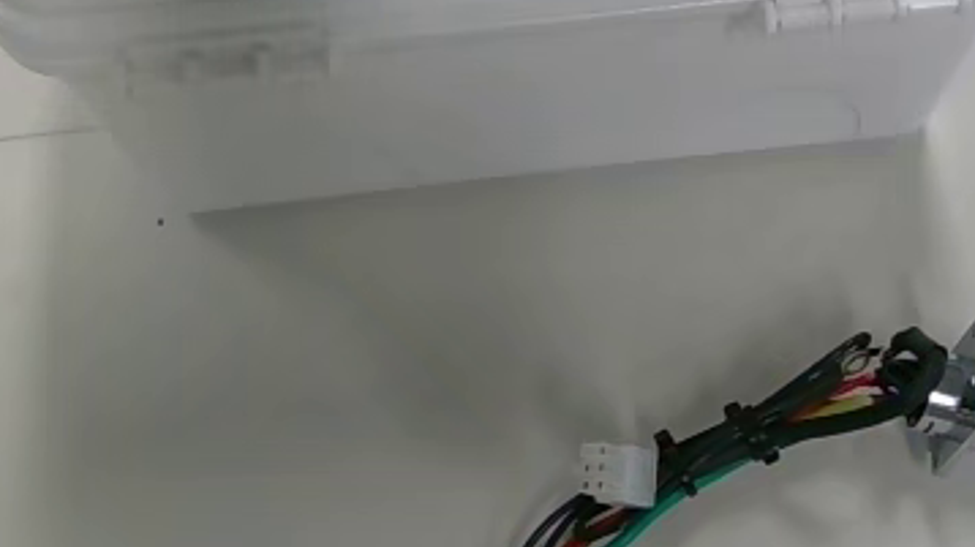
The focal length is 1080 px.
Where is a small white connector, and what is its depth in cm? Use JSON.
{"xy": [622, 472], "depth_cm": 26.6}
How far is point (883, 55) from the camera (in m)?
0.291
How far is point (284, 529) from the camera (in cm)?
28.9
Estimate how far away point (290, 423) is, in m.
0.302
